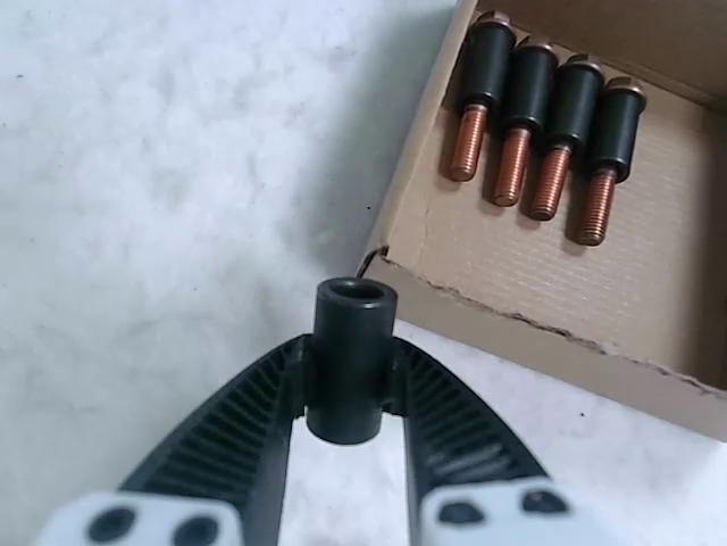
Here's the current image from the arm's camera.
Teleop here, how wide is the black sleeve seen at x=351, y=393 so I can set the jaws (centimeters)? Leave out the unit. 2.2
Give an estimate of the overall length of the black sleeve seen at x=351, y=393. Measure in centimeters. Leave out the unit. 4.1
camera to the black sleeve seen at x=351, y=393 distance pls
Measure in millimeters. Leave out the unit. 122
